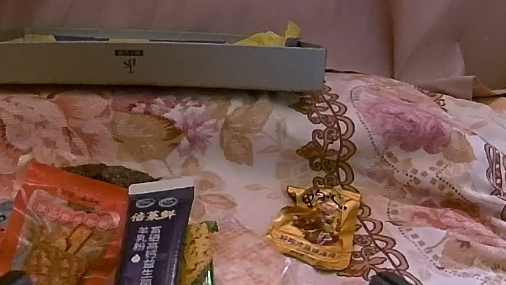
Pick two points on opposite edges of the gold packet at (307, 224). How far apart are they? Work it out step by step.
Physical size ≈ 5.8 cm
Edge pixels: (277, 219), (354, 232)
Apparent size = √((354 − 277)² + (232 − 219)²) = 78 px
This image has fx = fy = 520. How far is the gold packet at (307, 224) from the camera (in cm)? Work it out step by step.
Distance from the camera = focal length × physical size ÷ apparent size = 520 × 5.8 ÷ 78 = 38.7 cm
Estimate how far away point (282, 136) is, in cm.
42.1
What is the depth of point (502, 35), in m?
0.80
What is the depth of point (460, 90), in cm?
63.6
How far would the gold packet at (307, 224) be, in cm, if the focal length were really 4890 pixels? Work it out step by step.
Distance from the camera = focal length × physical size ÷ apparent size = 4890 × 5.8 ÷ 78 = 363.6 cm
